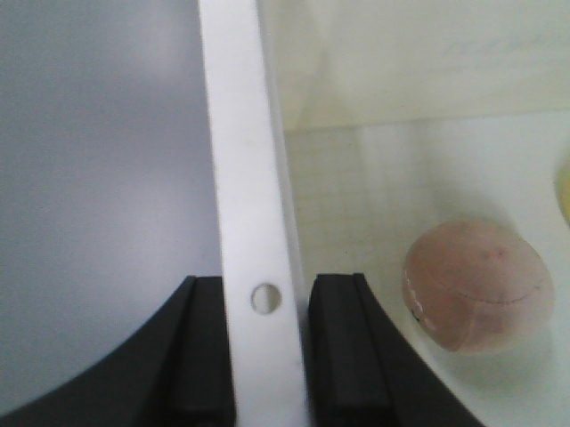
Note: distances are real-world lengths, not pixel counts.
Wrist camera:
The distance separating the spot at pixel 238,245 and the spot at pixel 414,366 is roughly 0.04 m.
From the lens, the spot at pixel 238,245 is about 0.09 m away.
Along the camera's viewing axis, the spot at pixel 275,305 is 0.09 m out.
